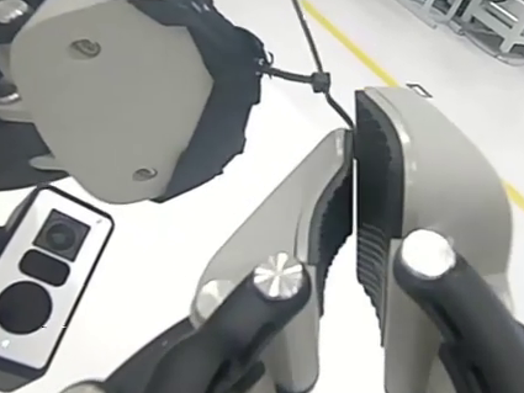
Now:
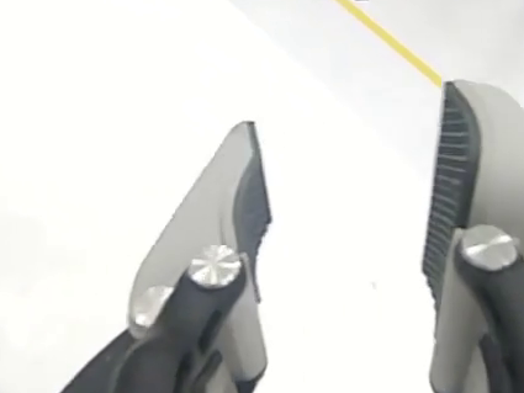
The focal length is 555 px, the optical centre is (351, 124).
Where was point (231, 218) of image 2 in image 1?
moved
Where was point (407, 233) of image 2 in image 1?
out of view
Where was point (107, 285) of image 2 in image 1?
out of view
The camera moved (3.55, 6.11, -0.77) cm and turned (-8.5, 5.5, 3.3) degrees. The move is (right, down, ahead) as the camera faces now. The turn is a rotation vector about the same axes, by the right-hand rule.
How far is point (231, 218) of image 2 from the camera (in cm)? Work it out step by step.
In image 1: it moved, so can't triangulate
Depth ≈ 9.6 cm
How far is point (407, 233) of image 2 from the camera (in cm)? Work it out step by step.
In image 1: out of view, so can't triangulate
Depth ≈ 53.0 cm
